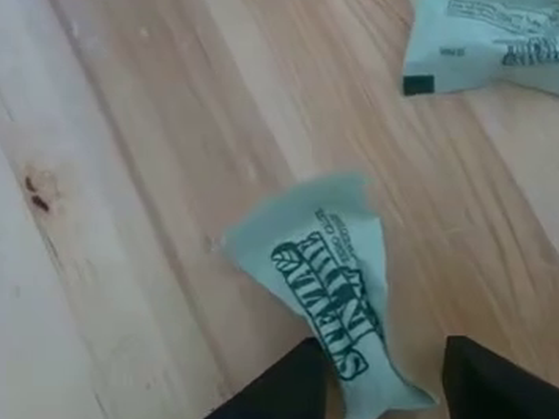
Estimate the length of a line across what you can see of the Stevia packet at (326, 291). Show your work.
Real size ≈ 5.2 cm
Edge pixels: (284, 192), (380, 417)
Size in the image = √((380 - 284)² + (417 - 192)²) = 245 px
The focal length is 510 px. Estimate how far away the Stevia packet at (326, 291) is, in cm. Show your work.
Depth = focal length × real size / size in the image = 510 × 5.2 / 245 = 10.8 cm
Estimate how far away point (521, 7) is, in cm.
11.1
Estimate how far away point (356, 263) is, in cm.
10.1
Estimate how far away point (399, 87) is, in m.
0.116
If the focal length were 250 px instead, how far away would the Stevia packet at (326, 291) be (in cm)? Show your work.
Depth = focal length × real size / size in the image = 250 × 5.2 / 245 = 5.3 cm
